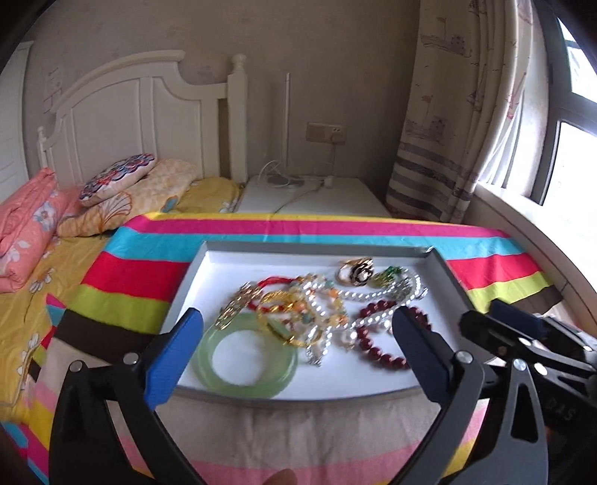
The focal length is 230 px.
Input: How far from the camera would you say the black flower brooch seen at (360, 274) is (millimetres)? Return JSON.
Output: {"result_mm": 236}
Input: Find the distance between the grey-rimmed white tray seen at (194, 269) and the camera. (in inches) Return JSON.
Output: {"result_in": 8.7}
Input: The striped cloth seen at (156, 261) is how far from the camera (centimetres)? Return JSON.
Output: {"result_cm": 26.3}
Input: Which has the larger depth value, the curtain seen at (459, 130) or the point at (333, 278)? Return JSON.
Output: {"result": "curtain seen at (459, 130)"}
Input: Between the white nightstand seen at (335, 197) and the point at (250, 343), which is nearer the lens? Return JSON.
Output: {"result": "point at (250, 343)"}
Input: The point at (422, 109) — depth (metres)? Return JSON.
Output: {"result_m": 0.599}
